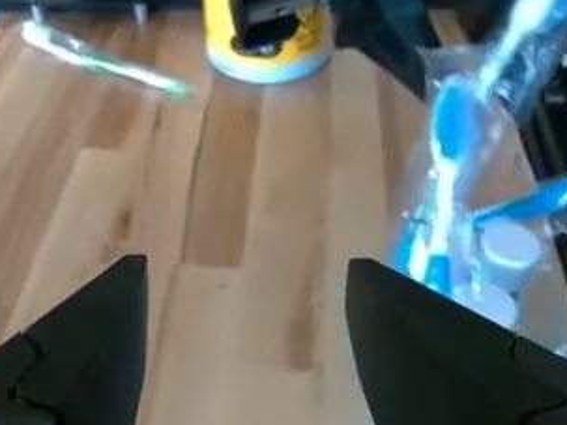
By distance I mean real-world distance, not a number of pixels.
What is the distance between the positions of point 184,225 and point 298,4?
175 mm

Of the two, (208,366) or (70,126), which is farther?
(70,126)

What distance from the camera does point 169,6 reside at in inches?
23.15

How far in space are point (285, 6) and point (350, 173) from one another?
0.583 feet

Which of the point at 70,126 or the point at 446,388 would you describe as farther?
the point at 70,126

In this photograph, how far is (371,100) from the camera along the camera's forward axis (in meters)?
0.496

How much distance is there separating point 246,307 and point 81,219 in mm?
133

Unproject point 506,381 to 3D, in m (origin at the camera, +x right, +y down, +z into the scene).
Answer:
(0.023, 0.017, 0.068)

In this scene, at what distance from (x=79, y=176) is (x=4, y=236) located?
7.1cm

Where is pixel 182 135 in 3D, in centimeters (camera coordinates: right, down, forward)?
(-7.9, -6.0, 46.1)

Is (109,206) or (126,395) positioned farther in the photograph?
(109,206)

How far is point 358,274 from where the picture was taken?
4.06 inches

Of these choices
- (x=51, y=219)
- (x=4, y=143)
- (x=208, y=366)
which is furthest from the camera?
(x=4, y=143)

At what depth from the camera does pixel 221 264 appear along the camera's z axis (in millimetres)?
379

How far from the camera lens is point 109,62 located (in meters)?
0.521

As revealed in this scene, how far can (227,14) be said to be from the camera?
0.473 metres

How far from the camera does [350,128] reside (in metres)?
0.472

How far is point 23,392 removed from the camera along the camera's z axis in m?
0.059

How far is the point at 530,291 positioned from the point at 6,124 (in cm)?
39.7

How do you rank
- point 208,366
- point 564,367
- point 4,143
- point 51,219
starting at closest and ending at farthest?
point 564,367
point 208,366
point 51,219
point 4,143

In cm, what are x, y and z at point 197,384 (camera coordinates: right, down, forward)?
(-4.7, 9.2, 32.4)

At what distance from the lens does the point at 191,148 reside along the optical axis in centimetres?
45.1
